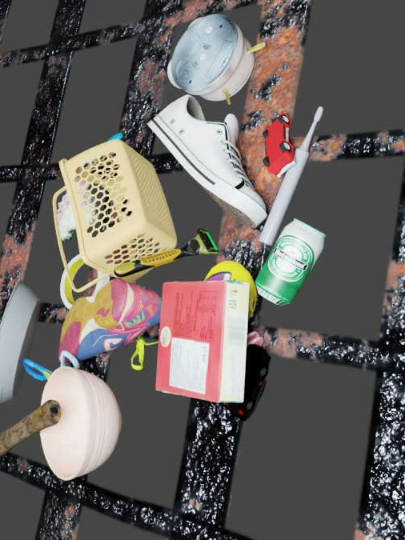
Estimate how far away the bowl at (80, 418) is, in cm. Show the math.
Edge pixels: (70, 366), (70, 480)
Real size ≈ 15.8 cm
Size in pixels = 480 − 366 = 114 px
Focal length ≈ 730 px
Depth = focal length × real size / size in pixels = 730 × 15.8 / 114 = 101.2 cm
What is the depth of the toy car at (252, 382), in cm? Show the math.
Edge pixels: (263, 348), (237, 417)
Real size ≈ 9.0 cm
Size in pixels = √((263 − 237)² + (417 − 348)²) = 74 px
Depth = focal length × real size / size in pixels = 730 × 9.0 / 74 = 88.8 cm
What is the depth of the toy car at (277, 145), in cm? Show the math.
Edge pixels: (281, 113), (278, 177)
Real size ≈ 8.3 cm
Size in pixels = √((281 − 278)² + (177 − 113)²) = 64 px
Depth = focal length × real size / size in pixels = 730 × 8.3 / 64 = 94.7 cm
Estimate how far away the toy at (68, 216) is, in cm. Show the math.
Edge pixels: (86, 180), (61, 240)
Real size ≈ 10.6 cm
Size in pixels = √((86 − 61)² + (240 − 180)²) = 65 px
Depth = focal length × real size / size in pixels = 730 × 10.6 / 65 = 119.0 cm
